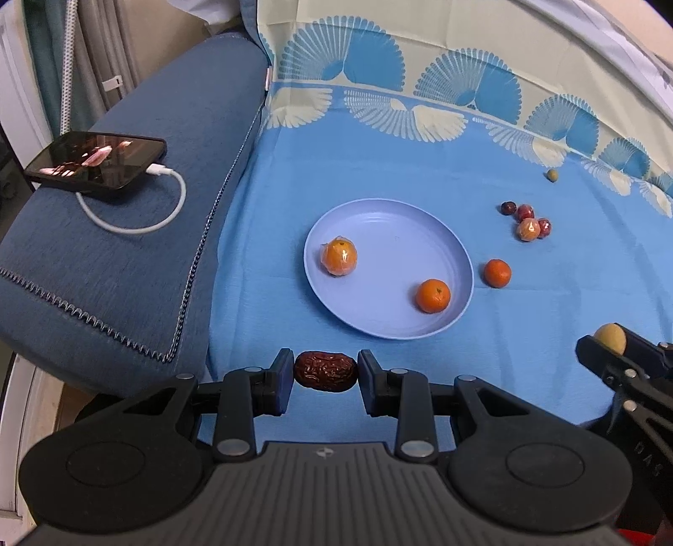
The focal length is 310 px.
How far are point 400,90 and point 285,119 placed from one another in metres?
0.261

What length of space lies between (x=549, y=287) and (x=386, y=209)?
0.863ft

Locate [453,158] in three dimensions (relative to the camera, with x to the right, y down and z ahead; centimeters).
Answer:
(23.3, -22.9, 51.6)

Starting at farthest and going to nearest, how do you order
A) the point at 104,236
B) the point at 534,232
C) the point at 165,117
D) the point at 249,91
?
1. the point at 249,91
2. the point at 534,232
3. the point at 165,117
4. the point at 104,236

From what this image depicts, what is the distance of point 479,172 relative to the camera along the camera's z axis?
0.498 m

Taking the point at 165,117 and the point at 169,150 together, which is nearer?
the point at 169,150

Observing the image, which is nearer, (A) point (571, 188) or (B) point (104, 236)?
(B) point (104, 236)

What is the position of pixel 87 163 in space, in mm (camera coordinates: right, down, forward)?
(-215, -106, 204)

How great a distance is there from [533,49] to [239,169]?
2.311ft

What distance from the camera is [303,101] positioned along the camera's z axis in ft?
1.898

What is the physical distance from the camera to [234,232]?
0.377m

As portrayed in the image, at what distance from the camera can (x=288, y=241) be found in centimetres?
37.9

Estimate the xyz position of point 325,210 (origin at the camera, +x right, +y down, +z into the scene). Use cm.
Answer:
(-0.3, -9.7, 41.8)

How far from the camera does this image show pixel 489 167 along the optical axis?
1.679 ft

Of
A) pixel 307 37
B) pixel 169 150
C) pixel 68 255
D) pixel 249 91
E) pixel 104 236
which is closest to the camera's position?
pixel 68 255

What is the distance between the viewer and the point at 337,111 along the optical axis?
58.0 centimetres

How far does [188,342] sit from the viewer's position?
0.256 metres

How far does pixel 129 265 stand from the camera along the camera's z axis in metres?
0.206

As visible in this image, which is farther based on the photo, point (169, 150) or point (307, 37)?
point (307, 37)

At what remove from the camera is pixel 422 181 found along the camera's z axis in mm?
471

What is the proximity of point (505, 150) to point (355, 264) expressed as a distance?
0.483 m

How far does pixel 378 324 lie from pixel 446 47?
1.966 feet

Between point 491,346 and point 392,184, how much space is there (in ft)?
0.920
